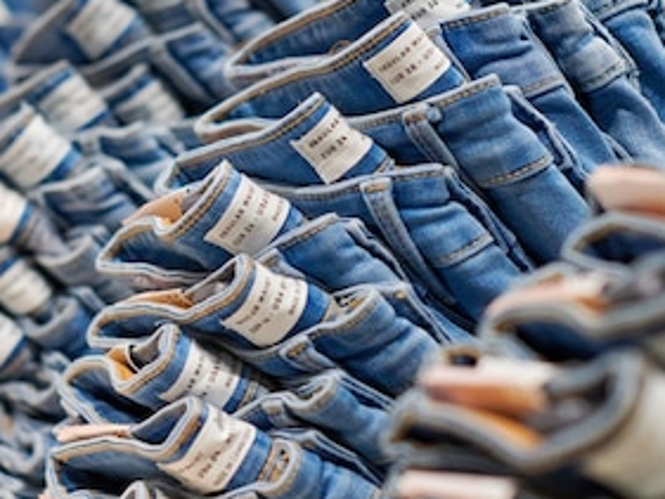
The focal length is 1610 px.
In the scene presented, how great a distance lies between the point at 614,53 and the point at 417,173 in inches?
4.2

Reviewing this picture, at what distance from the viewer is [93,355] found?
2.46ft

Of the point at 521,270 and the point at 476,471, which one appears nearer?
the point at 476,471

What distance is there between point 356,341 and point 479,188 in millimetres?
86

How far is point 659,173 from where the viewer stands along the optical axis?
0.52 metres

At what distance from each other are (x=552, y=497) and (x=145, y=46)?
1.71ft

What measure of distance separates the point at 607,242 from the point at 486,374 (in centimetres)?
6

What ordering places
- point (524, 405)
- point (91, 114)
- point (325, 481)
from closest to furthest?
point (524, 405), point (325, 481), point (91, 114)

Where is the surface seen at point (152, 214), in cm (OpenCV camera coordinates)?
(-8, -2, 75)

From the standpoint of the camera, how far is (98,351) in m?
0.81

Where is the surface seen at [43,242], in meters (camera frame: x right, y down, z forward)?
(-0.16, 0.00, 0.90)

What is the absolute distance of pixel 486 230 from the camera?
69cm

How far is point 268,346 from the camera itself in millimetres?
694

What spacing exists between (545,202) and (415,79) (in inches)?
3.0

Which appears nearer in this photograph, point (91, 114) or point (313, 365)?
point (313, 365)

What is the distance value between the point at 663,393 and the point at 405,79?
278 mm

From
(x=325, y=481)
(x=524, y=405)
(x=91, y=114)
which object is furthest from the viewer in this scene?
(x=91, y=114)

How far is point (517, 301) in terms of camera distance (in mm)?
514

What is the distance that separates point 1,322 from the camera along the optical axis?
90 centimetres

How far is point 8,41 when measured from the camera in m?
1.12

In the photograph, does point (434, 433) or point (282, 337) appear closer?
point (434, 433)

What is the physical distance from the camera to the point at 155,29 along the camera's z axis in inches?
37.5

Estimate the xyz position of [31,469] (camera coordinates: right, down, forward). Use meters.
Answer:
(-0.16, 0.12, 0.86)
